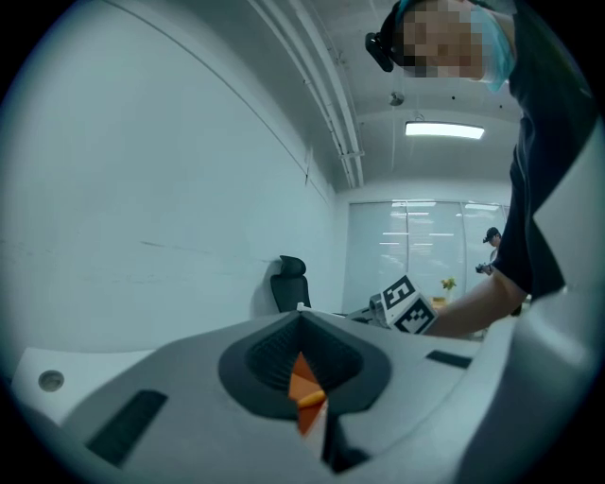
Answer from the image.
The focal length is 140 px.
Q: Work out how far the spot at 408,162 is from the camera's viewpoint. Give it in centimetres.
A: 233.0
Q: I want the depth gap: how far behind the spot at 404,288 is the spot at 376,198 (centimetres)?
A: 234.8
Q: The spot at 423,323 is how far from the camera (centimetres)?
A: 15.1
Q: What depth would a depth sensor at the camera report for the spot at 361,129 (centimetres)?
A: 221.5
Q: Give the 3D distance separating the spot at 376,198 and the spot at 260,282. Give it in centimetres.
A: 259.1
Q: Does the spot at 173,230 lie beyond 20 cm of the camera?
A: yes
